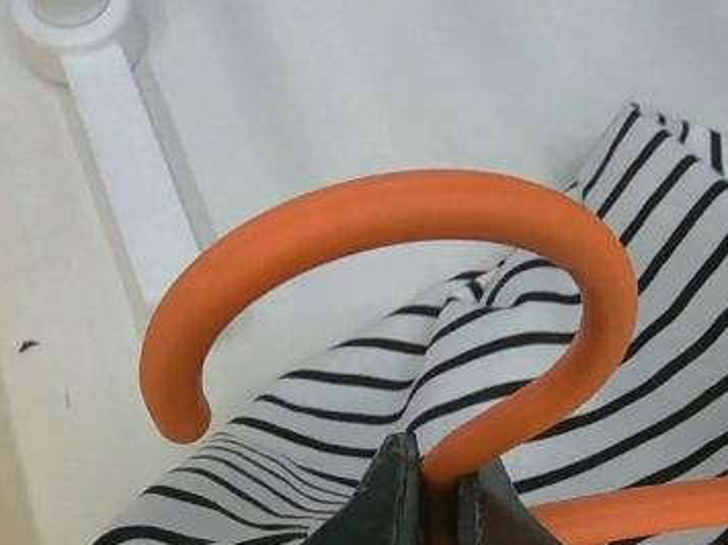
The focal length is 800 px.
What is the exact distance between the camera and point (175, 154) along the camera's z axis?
40.0 cm

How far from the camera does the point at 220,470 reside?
0.300 metres

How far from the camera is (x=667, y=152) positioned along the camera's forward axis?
0.356 metres

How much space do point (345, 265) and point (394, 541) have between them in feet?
0.924

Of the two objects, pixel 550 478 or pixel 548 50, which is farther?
pixel 548 50

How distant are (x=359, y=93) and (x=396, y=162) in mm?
45

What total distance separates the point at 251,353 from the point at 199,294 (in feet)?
0.888

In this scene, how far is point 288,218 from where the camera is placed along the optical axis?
83 millimetres

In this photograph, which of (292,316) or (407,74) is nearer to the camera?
(292,316)

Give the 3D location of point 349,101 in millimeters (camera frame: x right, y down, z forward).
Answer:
(-6, -85, 414)

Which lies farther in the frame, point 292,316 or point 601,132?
point 601,132

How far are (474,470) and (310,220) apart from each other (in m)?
0.056

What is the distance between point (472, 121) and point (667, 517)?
0.291 meters

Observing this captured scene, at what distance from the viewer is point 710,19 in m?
0.437

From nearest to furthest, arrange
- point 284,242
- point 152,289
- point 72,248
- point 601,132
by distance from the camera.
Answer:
point 284,242
point 152,289
point 72,248
point 601,132

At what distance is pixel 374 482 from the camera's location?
0.116m

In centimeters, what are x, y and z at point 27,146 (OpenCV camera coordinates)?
(-15.9, -5.9, 40.3)

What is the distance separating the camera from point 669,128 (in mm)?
382

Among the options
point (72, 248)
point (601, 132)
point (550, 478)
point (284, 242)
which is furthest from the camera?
point (601, 132)

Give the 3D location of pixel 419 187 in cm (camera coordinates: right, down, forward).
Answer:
(0.6, -0.8, 8.2)

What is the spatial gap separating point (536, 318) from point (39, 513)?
218 mm

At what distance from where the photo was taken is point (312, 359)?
13.54 inches

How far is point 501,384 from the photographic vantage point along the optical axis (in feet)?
1.055
